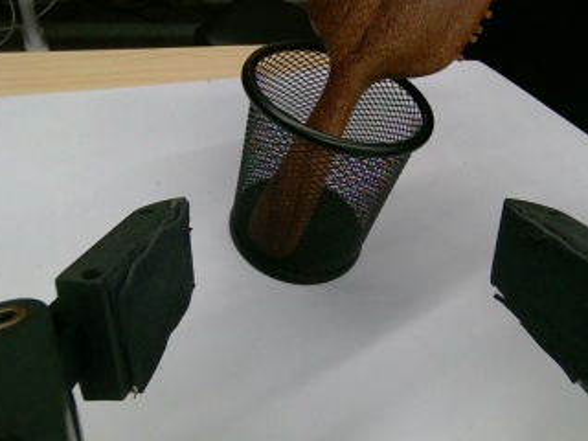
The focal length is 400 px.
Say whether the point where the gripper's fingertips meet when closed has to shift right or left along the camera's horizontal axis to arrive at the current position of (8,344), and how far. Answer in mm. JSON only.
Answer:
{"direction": "left", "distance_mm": 57}

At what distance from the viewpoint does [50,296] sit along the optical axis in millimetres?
190

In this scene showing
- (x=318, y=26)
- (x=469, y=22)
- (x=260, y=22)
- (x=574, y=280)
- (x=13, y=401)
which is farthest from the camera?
(x=260, y=22)

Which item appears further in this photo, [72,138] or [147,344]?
[72,138]

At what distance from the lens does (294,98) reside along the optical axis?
21.3 cm

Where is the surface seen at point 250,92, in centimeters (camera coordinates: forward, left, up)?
(16.4, 1.7, 5.2)

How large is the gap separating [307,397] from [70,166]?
19.4 cm

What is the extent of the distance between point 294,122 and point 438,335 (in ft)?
0.481

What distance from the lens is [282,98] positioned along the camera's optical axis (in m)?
0.208

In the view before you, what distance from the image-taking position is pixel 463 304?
23.9cm

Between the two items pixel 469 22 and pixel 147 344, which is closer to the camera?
pixel 147 344

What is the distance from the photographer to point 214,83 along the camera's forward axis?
34.8 cm

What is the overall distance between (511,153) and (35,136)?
396 millimetres

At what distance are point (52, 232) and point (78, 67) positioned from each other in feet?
0.678

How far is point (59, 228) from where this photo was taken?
21.7 centimetres

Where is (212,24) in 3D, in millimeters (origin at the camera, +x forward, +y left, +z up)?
(931, 187, 452)

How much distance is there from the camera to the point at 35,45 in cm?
137.0

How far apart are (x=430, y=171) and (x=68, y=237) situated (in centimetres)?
26.3

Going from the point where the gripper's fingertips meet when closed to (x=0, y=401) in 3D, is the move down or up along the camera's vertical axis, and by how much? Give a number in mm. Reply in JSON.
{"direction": "down", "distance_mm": 20}

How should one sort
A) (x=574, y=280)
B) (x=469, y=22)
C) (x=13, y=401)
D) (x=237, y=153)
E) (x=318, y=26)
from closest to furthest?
(x=13, y=401)
(x=574, y=280)
(x=469, y=22)
(x=318, y=26)
(x=237, y=153)

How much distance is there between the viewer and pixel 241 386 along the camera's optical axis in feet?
0.591

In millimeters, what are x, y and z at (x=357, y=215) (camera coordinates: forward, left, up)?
(194, -31, 2)

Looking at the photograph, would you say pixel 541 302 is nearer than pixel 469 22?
Yes

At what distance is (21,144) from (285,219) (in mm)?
180

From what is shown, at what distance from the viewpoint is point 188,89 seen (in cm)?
33.3

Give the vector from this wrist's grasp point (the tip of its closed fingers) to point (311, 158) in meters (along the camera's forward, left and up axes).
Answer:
(0.051, 0.009, 0.027)

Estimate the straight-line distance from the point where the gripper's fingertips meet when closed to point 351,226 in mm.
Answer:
91
